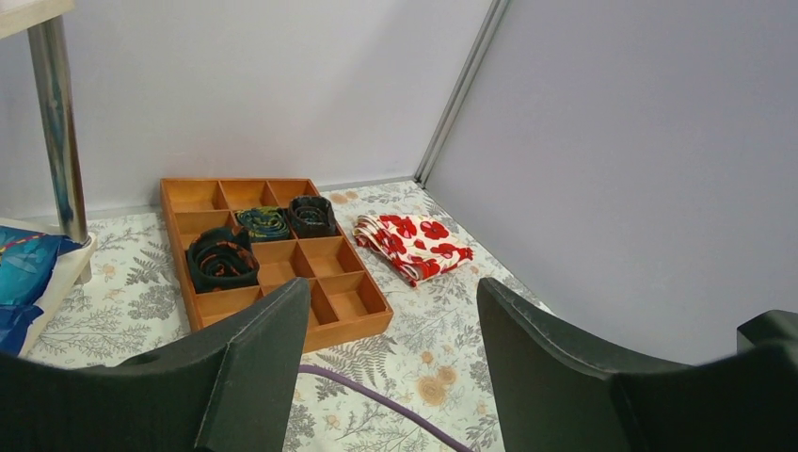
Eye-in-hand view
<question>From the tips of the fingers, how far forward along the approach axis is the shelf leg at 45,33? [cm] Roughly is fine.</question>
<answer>approximately 26 cm</answer>
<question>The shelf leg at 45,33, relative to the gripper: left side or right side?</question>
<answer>left</answer>
